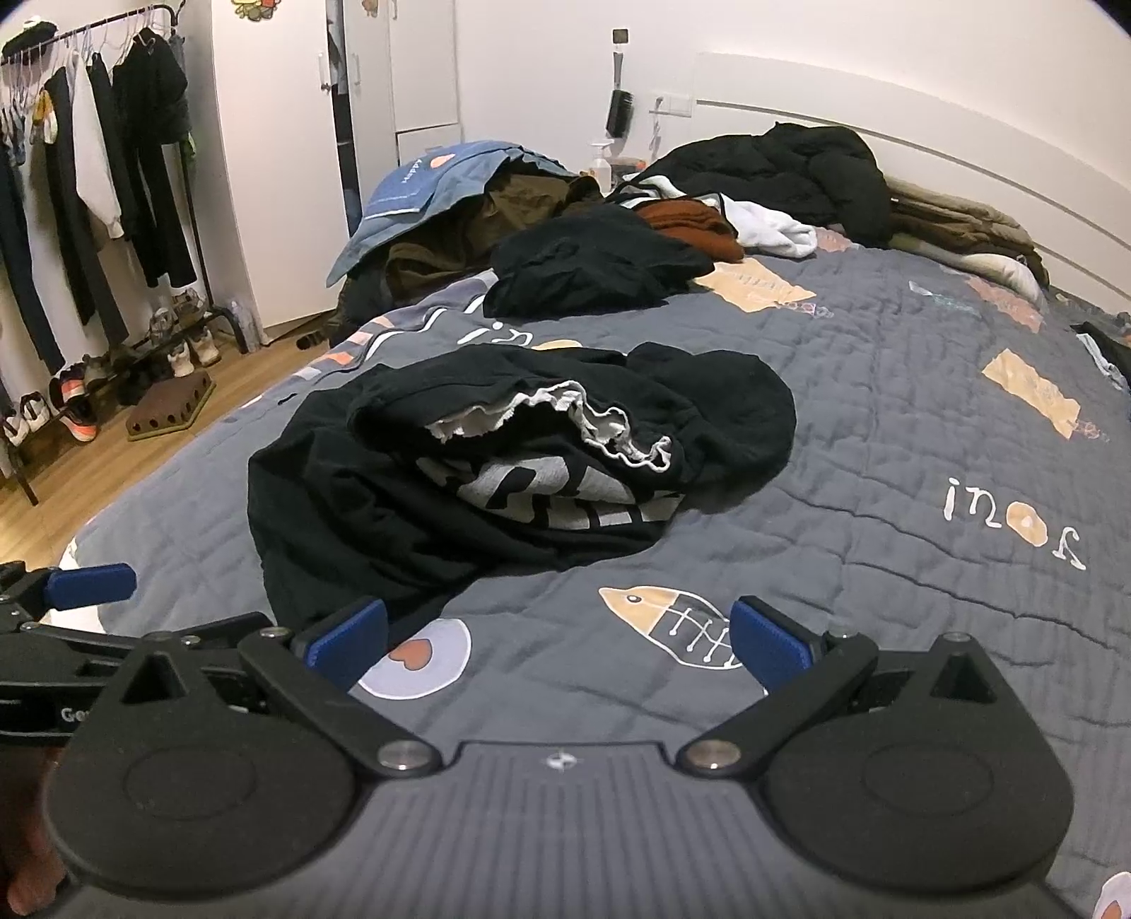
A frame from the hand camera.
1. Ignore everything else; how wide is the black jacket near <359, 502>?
16 centimetres.
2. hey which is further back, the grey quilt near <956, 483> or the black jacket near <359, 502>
The grey quilt.
